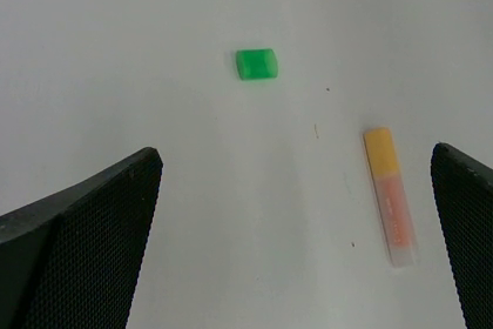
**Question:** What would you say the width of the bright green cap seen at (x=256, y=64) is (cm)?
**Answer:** 3.4 cm

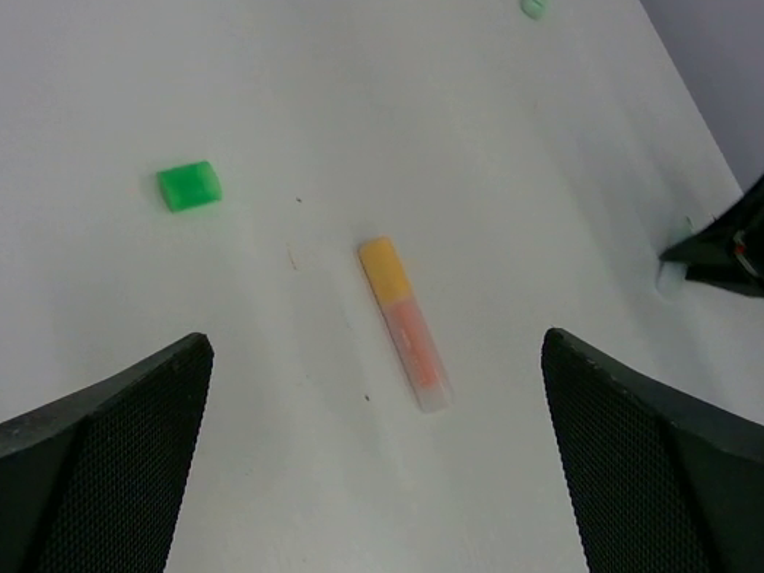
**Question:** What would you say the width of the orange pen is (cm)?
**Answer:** 2.3 cm

